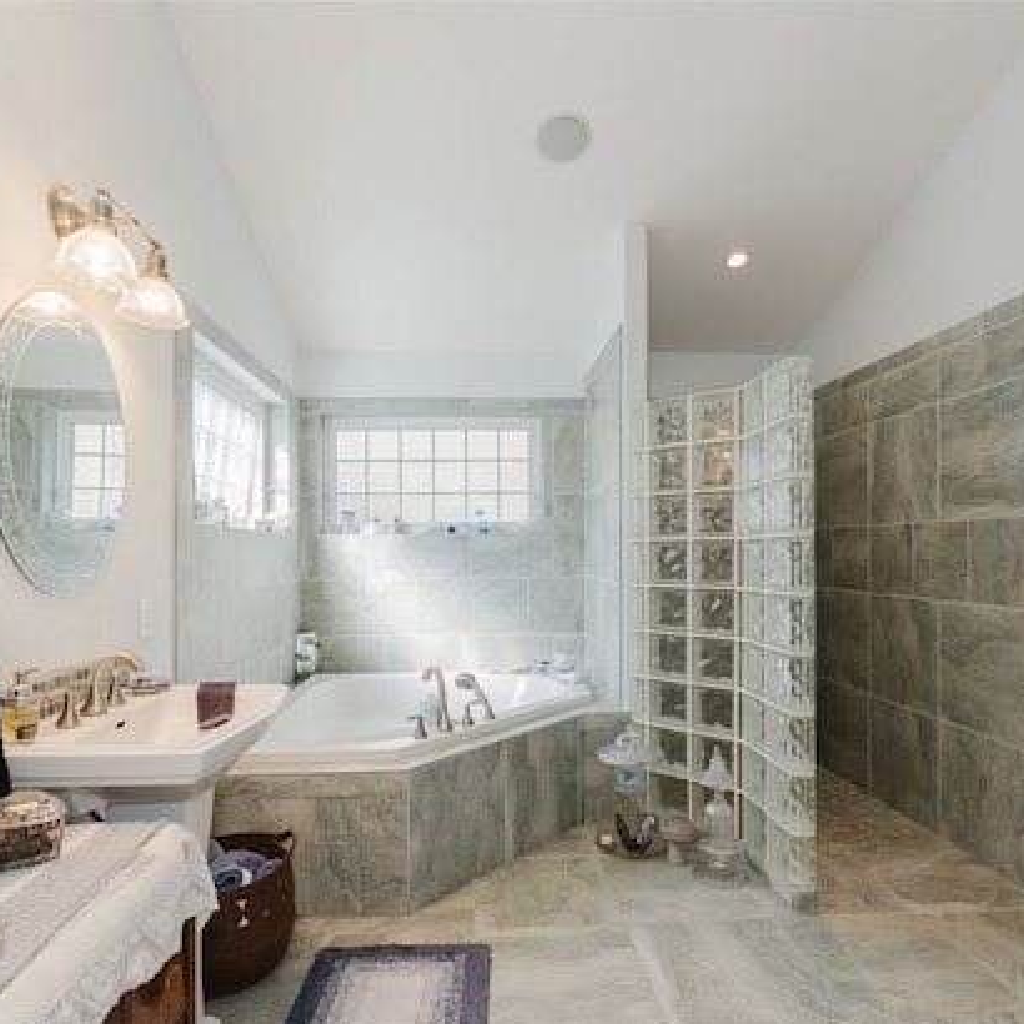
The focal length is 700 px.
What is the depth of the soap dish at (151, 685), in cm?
201.2
